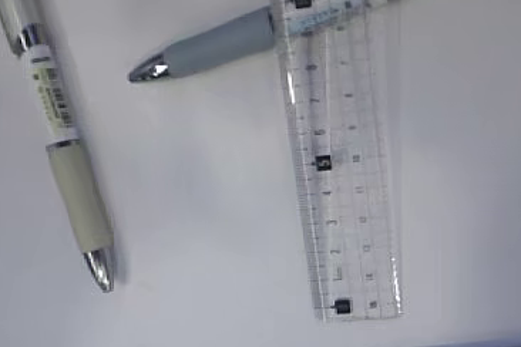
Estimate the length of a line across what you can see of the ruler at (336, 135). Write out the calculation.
Real size ≈ 3.0 cm
Endpoints: (291, 139), (382, 133)
Size in pixels = √((382 − 291)² + (139 − 133)²) = 91 px
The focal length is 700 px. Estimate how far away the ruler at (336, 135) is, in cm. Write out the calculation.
Distance = focal length × real size / size in pixels = 700 × 3.0 / 91 = 23.1 cm
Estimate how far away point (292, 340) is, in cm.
24.9
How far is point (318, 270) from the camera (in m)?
0.240
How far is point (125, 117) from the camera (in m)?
0.249
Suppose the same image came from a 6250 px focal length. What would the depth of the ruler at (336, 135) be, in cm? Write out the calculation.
Distance = focal length × real size / size in pixels = 6250 × 3.0 / 91 = 206.0 cm
